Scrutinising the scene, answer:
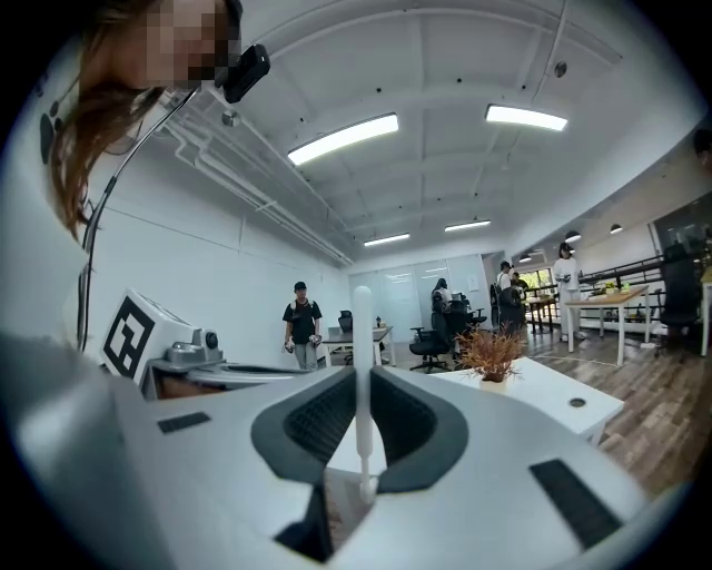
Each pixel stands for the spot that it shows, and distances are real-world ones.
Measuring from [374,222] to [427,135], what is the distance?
100.80 inches

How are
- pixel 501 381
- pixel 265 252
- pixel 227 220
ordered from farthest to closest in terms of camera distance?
pixel 265 252, pixel 227 220, pixel 501 381

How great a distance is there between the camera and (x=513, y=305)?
102.9 centimetres

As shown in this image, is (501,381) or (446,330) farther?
(446,330)

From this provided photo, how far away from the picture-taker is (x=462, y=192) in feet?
11.96

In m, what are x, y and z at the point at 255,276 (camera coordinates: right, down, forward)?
(-1.674, -0.098, 2.446)

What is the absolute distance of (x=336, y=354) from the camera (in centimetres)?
415.1

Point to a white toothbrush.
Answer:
(362,355)

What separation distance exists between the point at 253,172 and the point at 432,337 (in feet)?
12.72

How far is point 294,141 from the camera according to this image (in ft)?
6.64

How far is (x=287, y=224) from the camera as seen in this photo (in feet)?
8.92

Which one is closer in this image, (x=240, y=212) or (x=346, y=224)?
(x=240, y=212)

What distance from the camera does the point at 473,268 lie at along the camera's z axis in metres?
4.57

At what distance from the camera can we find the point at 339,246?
5.06 meters

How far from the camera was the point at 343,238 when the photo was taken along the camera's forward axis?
16.341 ft

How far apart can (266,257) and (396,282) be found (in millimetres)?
3721

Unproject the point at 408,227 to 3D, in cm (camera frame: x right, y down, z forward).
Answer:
(157.7, -176.5, 511.8)

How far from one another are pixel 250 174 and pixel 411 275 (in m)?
4.69
